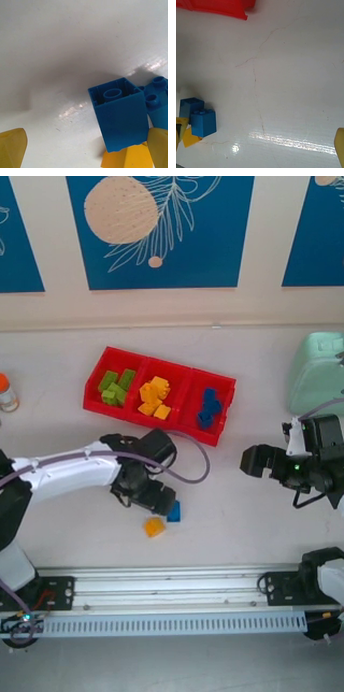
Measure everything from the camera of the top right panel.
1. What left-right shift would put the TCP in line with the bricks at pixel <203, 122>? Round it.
left: 9 centimeters
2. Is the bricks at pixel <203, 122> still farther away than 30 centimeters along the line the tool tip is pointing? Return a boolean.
false
